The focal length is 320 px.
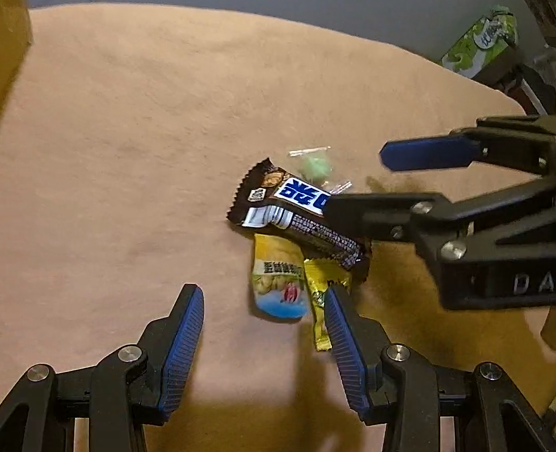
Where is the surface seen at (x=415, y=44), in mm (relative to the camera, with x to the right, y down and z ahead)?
(401, -511, 750)

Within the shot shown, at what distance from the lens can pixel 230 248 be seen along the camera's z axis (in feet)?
0.523

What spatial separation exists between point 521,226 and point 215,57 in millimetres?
202

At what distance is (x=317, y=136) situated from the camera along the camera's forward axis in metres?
0.203

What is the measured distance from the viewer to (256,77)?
20.1 cm

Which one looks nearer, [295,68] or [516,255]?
[516,255]

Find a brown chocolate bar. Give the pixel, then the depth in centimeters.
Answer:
[296,217], 15.6 centimeters

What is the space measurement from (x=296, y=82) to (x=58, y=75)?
0.164 m

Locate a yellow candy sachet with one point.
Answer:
(318, 296)

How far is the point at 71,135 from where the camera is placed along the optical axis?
143mm

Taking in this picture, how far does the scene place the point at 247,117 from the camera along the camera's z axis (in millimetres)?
188

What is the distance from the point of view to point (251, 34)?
214mm

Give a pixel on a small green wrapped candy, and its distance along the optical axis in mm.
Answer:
[314, 168], 189 mm

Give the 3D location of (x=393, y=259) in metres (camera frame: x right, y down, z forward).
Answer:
(0.074, 0.022, 0.196)

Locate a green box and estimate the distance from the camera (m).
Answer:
[484, 40], 0.620 m

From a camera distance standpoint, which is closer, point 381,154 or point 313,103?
point 381,154

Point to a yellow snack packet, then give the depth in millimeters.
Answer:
[277, 280], 145 millimeters

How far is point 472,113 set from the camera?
1.011ft

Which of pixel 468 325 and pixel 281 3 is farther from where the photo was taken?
pixel 281 3

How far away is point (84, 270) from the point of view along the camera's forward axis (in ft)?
0.421

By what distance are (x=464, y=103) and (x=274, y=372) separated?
347 millimetres
